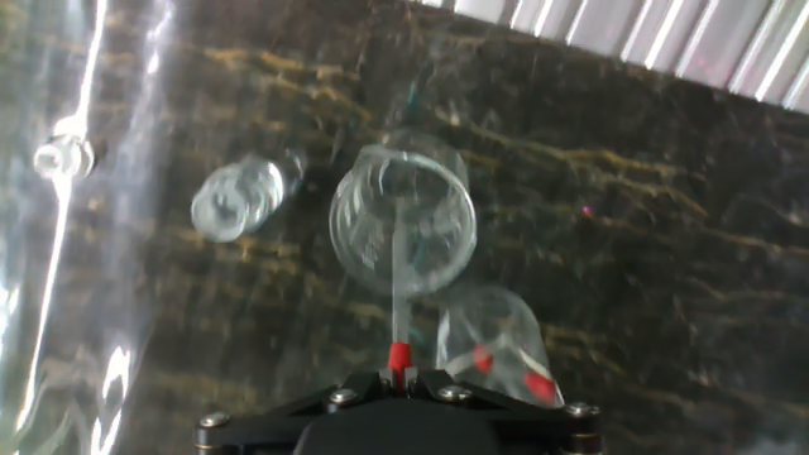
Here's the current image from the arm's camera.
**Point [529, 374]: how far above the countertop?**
~4.0 inches

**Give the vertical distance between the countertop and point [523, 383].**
~3.7 inches

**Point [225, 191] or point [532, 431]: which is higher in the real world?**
point [532, 431]

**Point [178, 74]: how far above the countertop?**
~0.0 inches

